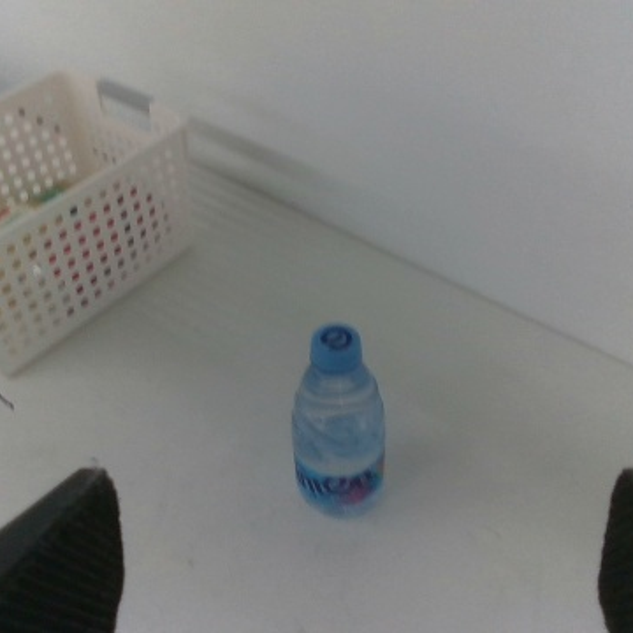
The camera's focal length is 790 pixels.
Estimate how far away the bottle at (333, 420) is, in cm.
52.7
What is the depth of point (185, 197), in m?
0.766
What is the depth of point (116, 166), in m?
0.661
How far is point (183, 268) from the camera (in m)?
0.788
